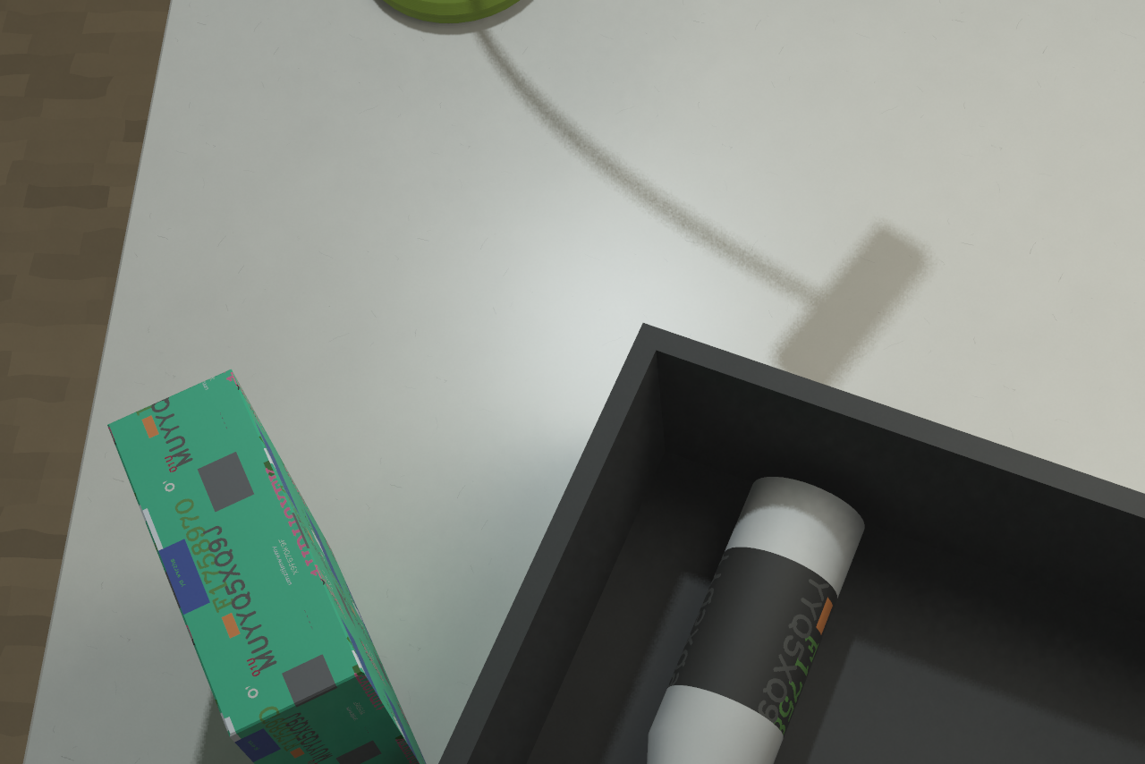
Operator: When you look at this picture and think about how far things are from the camera, which would you say is nearer, the box at <258, 585> or the spot at pixel <591, 657>?
Robot: box at <258, 585>
Operator: What depth does the camera see the spot at pixel <117, 747> at in inches?
Robot: 36.4
Operator: Could you check which is nearer to the camera, the spot at pixel <561, 513> or the spot at pixel <540, 182>?
Robot: spot at pixel <561, 513>
Operator: How far back from the lens is the spot at pixel <664, 634> in inches?
Robot: 36.4
Operator: How far into the scene is the spot at pixel <874, 564>, counting from the camera in inches?
Robot: 36.7
